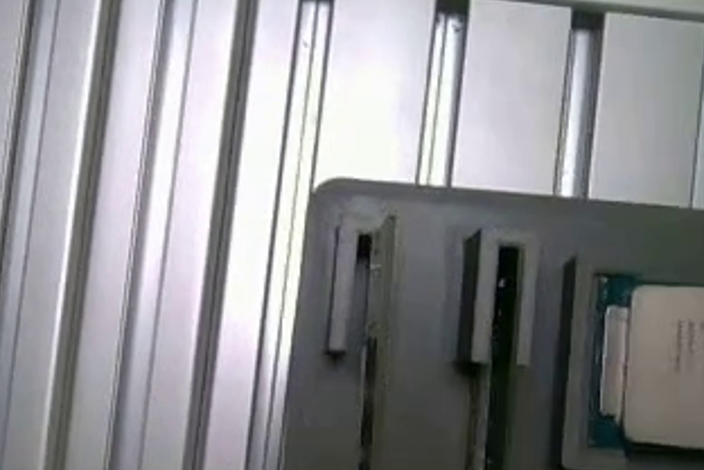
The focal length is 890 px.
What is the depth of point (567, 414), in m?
0.234
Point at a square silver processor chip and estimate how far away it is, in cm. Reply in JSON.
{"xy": [691, 349], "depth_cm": 23.1}
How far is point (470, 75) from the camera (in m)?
0.257
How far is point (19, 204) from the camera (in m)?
0.260
